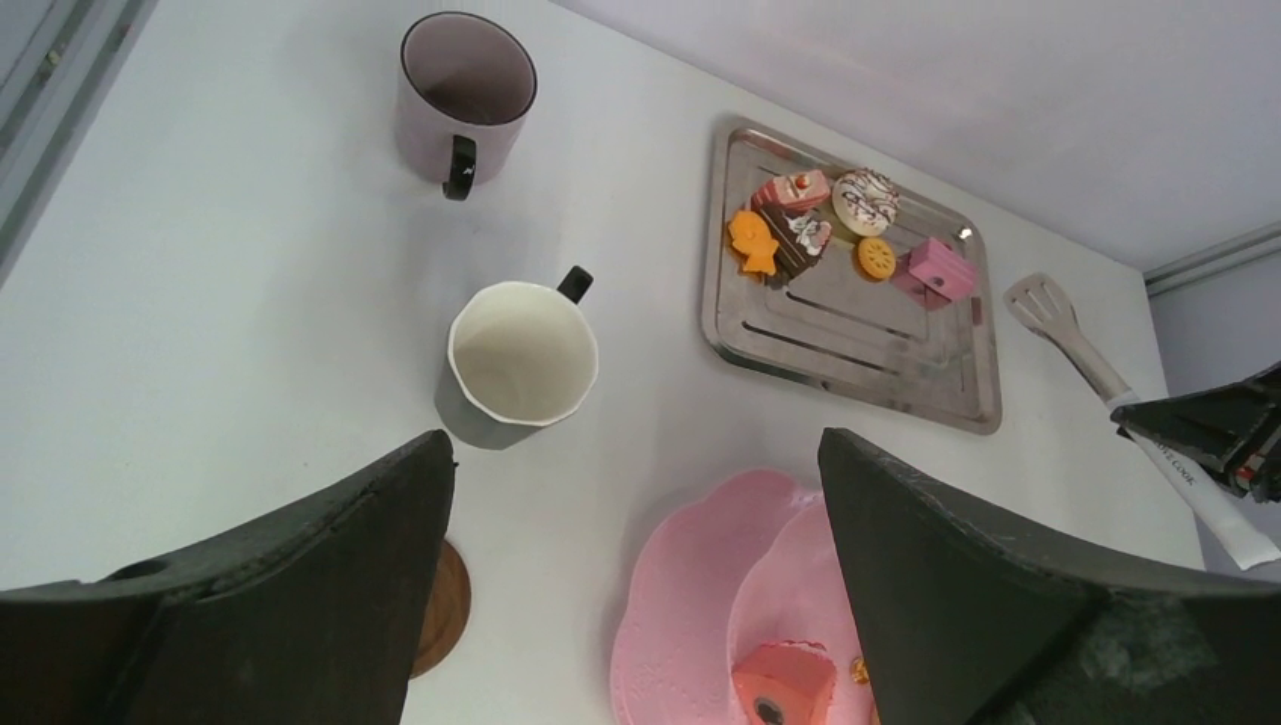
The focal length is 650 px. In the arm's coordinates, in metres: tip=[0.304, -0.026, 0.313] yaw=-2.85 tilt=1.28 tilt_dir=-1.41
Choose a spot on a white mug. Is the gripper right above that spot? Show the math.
White mug: pixel (518, 376)
Spot straight below the gripper: (445, 551)
Gap right in the picture ≈ 0.035 m
Gap up in the picture ≈ 0.117 m
Picture right, in the arm's axes = (cos(yaw), sin(yaw)) = (cos(-2.85), sin(-2.85)) = (-0.958, -0.287)
Picture up, in the arm's axes = (-sin(yaw), cos(yaw)) = (0.287, -0.958)
Move = gap right · picture right + gap up · picture up = 0.035 · (-0.958, -0.287) + 0.117 · (0.287, -0.958) = (0.000, -0.122) m
Goal = tip + move = (0.304, -0.026) + (0.000, -0.122) = (0.304, -0.148) m
Distance to move = √(0.000² + (-0.122)²) = 0.122 m
Lined up (within 0.02 m)? 0.122 ≥ 0.02, so no
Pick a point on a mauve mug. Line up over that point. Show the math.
Mauve mug: pixel (469, 79)
Spot straight below the gripper: (445, 551)
Gap right in the picture ≈ -0.025 m, after correcting for the viewing angle (in raw pixels, the point is right of the landing spot)
Gap up in the picture ≈ 0.334 m
Picture right, in the arm's axes = (cos(yaw), sin(yaw)) = (cos(-2.85), sin(-2.85)) = (-0.958, -0.287)
Picture up, in the arm's axes = (-sin(yaw), cos(yaw)) = (0.287, -0.958)
Move = gap right · picture right + gap up · picture up = -0.025 · (-0.958, -0.287) + 0.334 · (0.287, -0.958) = (0.120, -0.313) m
Goal = tip + move = (0.304, -0.026) + (0.120, -0.313) = (0.424, -0.339) m
Distance to move = √(0.120² + (-0.313)²) = 0.335 m
Lined up before moving (within 0.02 m)? 0.335 ≥ 0.02, so no
